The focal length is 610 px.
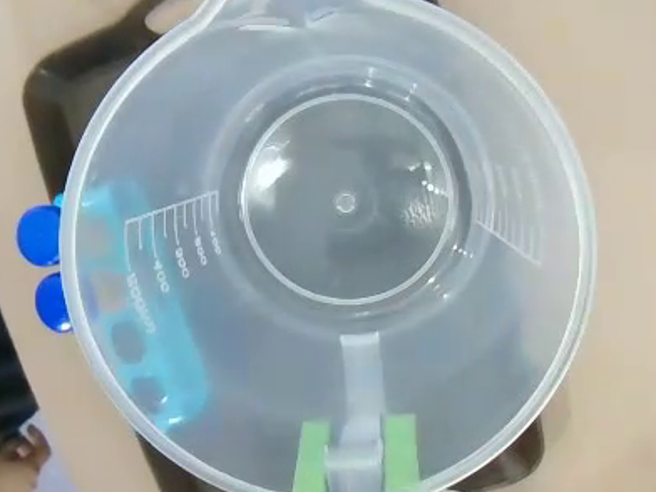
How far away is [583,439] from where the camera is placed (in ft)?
1.42

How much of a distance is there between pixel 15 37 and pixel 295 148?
0.34m

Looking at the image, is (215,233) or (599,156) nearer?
(215,233)

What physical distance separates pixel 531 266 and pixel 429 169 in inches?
2.31

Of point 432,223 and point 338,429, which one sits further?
point 432,223

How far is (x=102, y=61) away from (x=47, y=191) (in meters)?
0.10

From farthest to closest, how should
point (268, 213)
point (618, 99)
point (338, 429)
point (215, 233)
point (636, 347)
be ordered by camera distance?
point (636, 347) → point (618, 99) → point (268, 213) → point (215, 233) → point (338, 429)

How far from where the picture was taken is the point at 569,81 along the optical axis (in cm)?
39.1

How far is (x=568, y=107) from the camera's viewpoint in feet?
1.29

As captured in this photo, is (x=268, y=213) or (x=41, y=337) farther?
(x=41, y=337)

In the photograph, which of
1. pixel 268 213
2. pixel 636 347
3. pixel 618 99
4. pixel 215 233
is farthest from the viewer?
pixel 636 347

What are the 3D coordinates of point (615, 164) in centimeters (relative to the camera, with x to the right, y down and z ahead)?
(20.3, -6.0, 39.8)

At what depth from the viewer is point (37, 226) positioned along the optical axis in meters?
0.31

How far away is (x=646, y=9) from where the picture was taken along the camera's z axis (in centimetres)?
37.7

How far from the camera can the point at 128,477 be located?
0.46m

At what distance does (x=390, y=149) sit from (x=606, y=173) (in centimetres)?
28.1

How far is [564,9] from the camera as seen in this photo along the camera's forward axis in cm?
38.2

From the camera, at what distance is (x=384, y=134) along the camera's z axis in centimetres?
18.3

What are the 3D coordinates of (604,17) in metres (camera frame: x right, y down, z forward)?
(0.195, -0.164, 0.381)

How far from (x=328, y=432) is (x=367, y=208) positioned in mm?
79

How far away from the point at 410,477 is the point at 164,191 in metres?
0.08

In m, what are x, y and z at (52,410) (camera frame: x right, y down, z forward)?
(-0.228, 0.134, 0.455)

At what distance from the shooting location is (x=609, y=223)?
404mm
